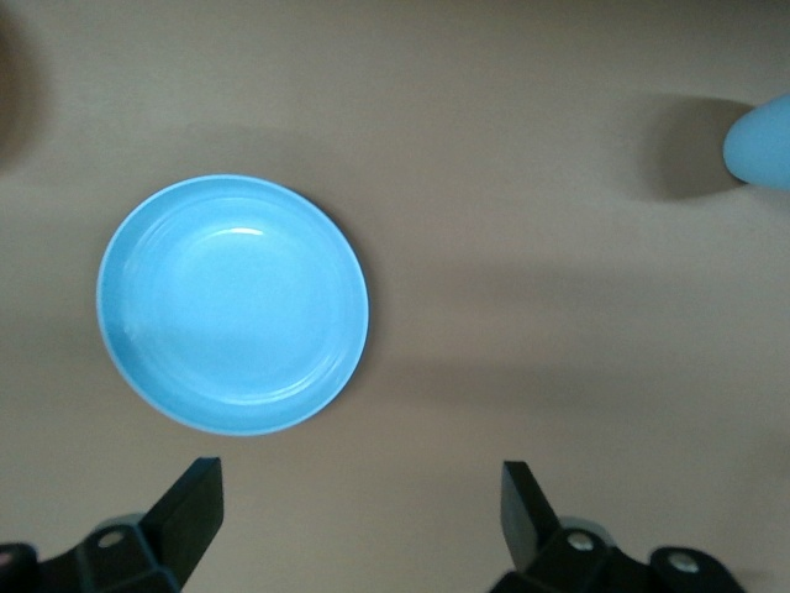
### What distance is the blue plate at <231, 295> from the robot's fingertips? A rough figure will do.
24 cm

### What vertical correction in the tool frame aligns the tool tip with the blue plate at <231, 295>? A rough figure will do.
up 4 cm

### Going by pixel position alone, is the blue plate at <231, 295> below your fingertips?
no

